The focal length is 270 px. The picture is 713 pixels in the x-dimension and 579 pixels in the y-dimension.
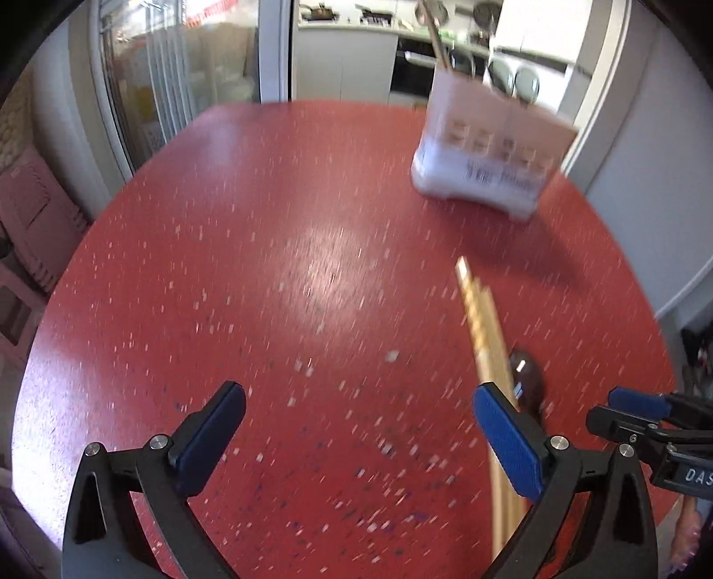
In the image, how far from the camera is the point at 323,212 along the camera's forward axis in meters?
0.233

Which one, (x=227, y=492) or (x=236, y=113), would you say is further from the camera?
(x=236, y=113)

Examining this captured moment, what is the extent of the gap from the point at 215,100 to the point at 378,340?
0.803 metres

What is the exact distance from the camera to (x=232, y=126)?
35.2cm

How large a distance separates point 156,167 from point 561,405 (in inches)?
21.04

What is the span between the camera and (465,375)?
163mm

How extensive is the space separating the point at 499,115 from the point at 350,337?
0.227 metres

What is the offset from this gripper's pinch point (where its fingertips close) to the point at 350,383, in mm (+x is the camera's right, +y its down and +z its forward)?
(-5, 11, 24)

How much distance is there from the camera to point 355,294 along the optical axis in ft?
0.618

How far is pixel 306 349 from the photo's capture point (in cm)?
16.3

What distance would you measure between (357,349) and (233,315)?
0.086 metres

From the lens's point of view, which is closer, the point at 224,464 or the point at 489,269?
the point at 224,464

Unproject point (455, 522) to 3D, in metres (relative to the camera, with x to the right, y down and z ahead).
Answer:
(0.053, 0.122, 0.112)

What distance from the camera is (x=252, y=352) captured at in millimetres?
159

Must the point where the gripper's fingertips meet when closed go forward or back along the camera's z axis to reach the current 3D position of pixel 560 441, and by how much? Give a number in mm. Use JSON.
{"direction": "back", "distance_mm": 69}

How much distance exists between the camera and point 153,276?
0.593ft

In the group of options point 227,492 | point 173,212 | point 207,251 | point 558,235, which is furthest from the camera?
point 558,235

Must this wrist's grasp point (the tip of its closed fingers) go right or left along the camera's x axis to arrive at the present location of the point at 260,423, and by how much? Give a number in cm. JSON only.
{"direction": "left", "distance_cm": 5.5}

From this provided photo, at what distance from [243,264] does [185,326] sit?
64 millimetres

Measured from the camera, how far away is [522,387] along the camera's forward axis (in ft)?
0.516

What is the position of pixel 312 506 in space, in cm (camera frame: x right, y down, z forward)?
(-2.5, 10.5, 11.4)

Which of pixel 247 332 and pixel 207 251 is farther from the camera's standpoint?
pixel 207 251

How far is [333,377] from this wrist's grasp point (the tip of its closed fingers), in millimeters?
30

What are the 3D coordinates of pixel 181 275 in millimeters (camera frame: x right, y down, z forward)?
(-142, -24, 184)

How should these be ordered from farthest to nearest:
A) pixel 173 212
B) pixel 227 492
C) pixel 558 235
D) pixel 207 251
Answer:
1. pixel 558 235
2. pixel 173 212
3. pixel 207 251
4. pixel 227 492

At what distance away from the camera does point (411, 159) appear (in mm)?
310

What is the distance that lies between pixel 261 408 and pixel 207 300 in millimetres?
88
